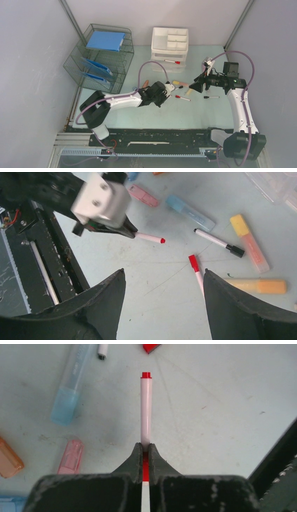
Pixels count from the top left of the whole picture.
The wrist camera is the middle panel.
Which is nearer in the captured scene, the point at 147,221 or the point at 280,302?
the point at 280,302

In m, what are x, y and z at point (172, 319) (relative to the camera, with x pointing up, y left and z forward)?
(-0.118, -0.046, 0.359)

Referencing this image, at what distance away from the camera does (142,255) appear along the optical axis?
41.2cm

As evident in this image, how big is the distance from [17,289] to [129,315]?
308 millimetres

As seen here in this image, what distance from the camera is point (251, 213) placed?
1.159 feet

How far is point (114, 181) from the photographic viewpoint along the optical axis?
0.670 ft

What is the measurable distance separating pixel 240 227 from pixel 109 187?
0.831ft

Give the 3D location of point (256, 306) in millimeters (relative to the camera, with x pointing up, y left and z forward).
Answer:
(-21, -45, 76)

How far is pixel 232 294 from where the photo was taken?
0.09 m

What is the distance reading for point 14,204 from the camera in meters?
0.55

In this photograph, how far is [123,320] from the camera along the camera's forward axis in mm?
392

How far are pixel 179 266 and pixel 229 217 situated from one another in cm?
14.0

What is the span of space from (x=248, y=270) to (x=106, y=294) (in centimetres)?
30.5

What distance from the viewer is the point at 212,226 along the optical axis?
1.207 ft

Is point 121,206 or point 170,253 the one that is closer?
point 121,206

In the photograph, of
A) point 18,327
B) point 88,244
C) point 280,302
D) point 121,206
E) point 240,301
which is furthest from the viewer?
point 88,244

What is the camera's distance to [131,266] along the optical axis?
41.5cm
